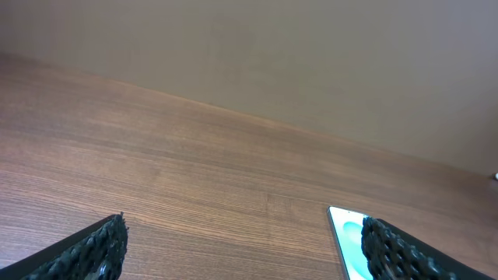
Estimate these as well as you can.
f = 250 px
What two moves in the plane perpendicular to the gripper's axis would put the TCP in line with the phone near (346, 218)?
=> right by 14.7 centimetres, then down by 20.2 centimetres
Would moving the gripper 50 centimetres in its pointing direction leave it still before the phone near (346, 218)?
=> no
